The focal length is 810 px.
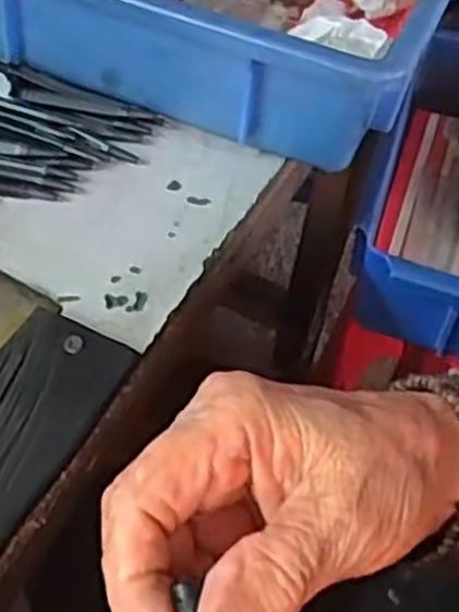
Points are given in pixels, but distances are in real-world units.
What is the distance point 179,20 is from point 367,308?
0.234 metres

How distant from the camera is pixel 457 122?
69.0 centimetres

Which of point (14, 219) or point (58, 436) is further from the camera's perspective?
point (14, 219)

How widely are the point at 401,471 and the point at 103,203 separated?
210mm

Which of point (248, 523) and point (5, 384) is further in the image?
point (5, 384)

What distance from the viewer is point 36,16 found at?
42.6cm

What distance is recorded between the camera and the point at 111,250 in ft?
1.237

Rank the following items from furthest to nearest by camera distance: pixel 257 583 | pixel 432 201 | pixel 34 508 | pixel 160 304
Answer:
pixel 432 201, pixel 160 304, pixel 34 508, pixel 257 583

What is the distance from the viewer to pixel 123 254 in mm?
376

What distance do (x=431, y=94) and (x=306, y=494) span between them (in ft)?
1.707

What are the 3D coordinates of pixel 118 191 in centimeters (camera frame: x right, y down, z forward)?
(-5.7, -5.8, 40.8)

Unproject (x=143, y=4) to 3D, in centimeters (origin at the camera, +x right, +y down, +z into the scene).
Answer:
(-4.2, -14.9, 38.6)

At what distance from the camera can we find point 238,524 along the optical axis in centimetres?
25.3

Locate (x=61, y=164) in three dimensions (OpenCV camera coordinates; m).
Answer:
(-0.086, -0.072, 0.404)

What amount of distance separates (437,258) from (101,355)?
336mm

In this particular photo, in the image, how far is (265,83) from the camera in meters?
0.388

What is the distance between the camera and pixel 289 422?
9.50 inches

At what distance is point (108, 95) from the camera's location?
0.452 meters

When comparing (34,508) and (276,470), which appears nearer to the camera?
(276,470)

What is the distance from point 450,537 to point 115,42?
28.4 centimetres

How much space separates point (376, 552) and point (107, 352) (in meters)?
0.131

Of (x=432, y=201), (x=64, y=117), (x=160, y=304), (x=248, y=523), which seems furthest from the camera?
(x=432, y=201)

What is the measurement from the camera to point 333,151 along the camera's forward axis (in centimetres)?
41.1
